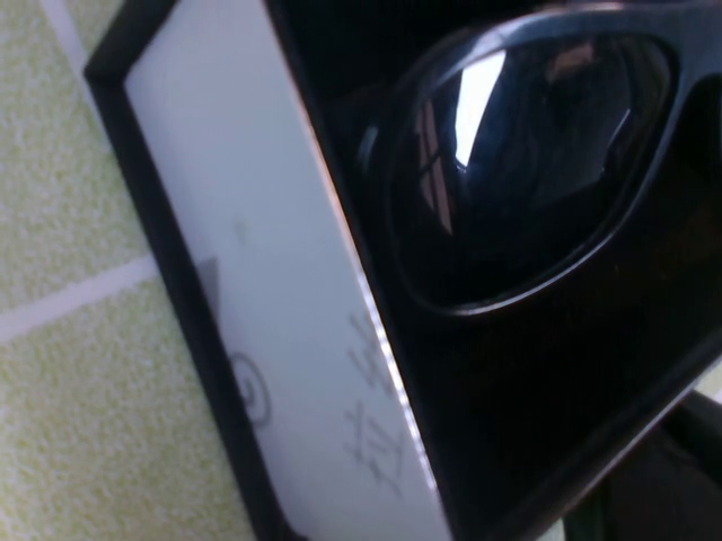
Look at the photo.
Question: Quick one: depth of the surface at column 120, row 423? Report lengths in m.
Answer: about 0.087 m

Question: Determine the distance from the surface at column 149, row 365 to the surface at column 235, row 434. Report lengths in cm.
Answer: about 1.4 cm

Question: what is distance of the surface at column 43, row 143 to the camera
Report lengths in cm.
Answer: about 8.6 cm

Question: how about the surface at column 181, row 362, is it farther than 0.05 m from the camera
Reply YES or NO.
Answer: YES

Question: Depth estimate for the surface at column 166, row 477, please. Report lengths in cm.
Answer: about 9.0 cm

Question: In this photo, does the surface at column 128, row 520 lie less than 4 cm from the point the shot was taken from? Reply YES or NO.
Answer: NO

